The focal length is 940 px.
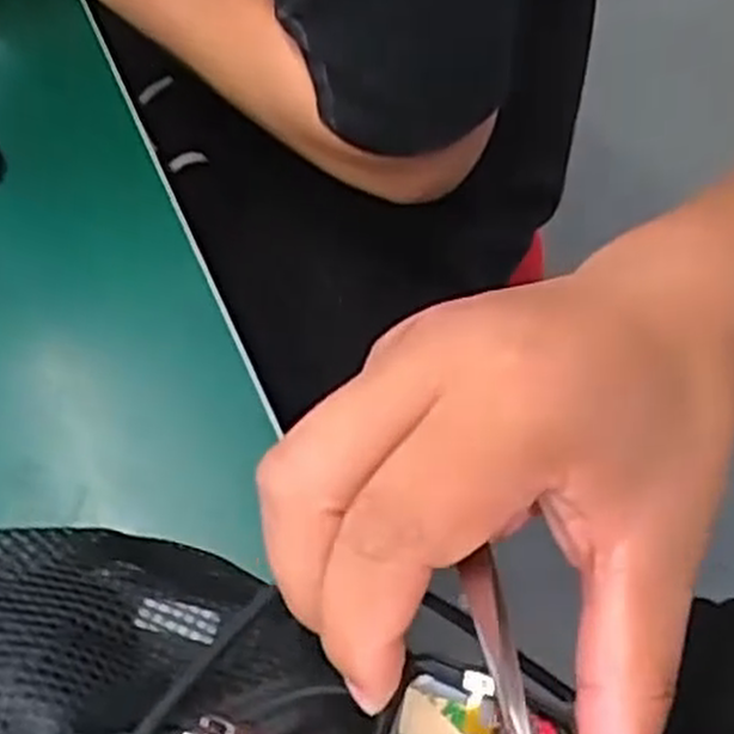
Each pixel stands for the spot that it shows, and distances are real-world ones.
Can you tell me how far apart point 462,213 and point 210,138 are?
194 mm

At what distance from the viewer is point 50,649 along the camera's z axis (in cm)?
25.3

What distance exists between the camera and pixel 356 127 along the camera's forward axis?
469 mm

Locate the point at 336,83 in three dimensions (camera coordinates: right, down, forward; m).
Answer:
(-0.015, -0.137, 0.458)

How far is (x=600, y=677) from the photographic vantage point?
0.658ft

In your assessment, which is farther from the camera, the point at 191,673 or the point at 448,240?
the point at 448,240

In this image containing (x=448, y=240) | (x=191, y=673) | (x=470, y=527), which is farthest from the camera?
(x=448, y=240)

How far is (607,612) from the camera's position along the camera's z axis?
20.4 centimetres

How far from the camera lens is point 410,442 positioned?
0.628 ft

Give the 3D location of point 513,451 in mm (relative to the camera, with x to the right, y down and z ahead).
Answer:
(29, 17, 186)

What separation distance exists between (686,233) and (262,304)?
42.5 cm

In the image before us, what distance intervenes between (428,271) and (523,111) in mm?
128

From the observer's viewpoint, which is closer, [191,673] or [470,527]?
[470,527]

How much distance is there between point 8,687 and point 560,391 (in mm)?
163

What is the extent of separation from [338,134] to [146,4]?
0.444 ft

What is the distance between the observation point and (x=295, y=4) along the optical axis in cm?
44.2

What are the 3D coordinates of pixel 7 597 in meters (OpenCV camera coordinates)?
(-0.103, 0.066, 0.268)

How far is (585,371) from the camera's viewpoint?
0.652 feet

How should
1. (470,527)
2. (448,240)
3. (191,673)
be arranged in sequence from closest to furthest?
(470,527) < (191,673) < (448,240)

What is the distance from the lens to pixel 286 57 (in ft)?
1.518

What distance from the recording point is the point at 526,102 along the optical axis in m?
0.631

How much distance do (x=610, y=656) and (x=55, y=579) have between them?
16.5cm
